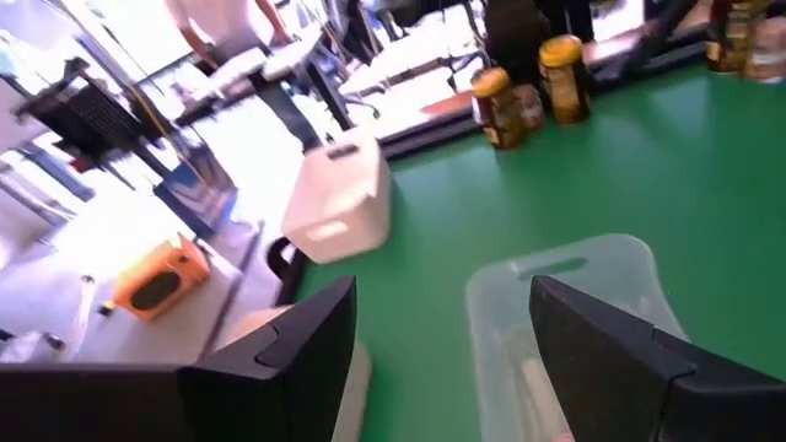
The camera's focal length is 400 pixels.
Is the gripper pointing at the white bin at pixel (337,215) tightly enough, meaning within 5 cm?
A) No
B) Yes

A

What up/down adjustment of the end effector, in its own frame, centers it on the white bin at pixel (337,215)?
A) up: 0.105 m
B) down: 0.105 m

B

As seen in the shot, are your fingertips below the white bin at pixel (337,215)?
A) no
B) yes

B

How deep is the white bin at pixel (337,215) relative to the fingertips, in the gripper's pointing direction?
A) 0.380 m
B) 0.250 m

A

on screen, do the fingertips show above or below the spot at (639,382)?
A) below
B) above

B

